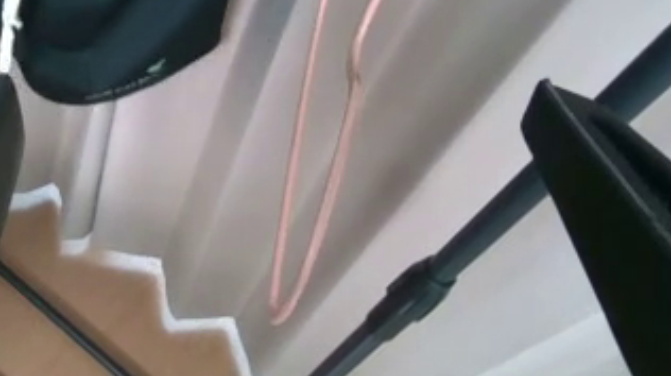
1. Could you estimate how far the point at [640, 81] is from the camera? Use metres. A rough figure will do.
~0.37 metres
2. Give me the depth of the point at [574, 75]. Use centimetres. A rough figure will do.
~67 centimetres
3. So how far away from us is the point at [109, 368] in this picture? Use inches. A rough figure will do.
~50 inches
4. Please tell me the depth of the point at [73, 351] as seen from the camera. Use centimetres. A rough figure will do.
~128 centimetres
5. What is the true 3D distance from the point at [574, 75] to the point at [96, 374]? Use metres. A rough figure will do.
~1.02 metres
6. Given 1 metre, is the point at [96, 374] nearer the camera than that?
no
